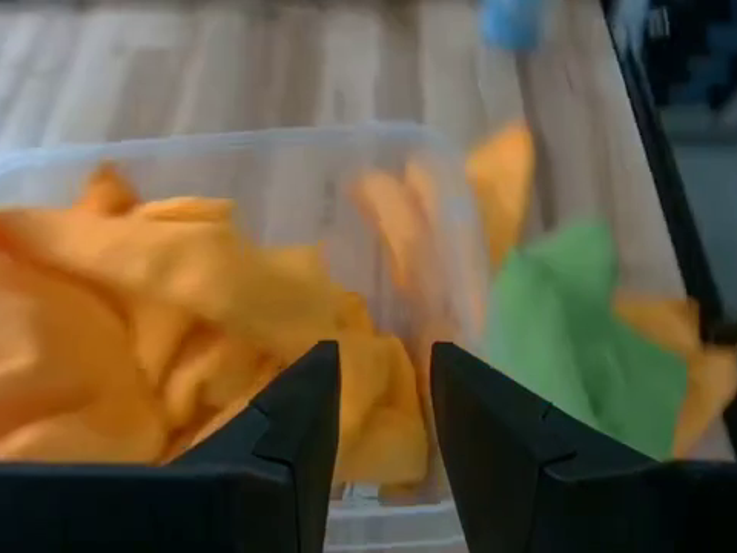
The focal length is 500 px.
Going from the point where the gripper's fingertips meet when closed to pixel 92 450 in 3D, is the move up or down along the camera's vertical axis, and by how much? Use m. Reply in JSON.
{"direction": "down", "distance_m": 0.052}

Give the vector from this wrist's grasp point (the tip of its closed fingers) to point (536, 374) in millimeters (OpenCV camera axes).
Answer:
(74, 26, 128)

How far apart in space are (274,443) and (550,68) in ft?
1.659

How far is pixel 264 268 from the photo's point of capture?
220mm

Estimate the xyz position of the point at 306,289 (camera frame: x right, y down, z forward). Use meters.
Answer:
(-0.028, 0.006, 0.224)

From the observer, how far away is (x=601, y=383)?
10.93 inches

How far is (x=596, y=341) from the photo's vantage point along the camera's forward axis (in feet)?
0.935

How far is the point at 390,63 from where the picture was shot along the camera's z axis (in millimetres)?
485

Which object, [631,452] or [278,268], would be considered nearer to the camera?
[631,452]

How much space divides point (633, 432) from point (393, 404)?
136 millimetres

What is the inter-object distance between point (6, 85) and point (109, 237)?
41.1 cm

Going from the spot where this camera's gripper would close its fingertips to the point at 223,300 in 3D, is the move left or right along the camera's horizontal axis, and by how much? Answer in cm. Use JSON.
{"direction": "left", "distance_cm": 6.7}

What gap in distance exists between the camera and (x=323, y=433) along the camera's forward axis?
0.074 meters

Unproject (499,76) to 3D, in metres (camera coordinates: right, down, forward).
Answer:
(0.123, -0.189, 0.475)

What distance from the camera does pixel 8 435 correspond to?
0.193 meters

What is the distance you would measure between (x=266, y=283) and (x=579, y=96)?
38.0cm

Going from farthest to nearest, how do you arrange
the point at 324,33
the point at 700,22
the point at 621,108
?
the point at 700,22 → the point at 324,33 → the point at 621,108

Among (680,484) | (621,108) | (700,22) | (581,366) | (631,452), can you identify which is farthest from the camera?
(700,22)

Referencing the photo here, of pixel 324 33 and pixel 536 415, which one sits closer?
pixel 536 415

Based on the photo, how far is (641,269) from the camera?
381 mm

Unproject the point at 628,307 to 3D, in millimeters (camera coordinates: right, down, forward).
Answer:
(181, 22, 354)

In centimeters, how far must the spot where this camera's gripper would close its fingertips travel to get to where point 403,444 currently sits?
16.2

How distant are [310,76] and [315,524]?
47.3 cm

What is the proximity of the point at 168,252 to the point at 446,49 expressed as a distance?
15.32 inches

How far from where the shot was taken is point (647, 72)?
1.556 feet

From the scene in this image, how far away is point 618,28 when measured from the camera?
0.491 meters
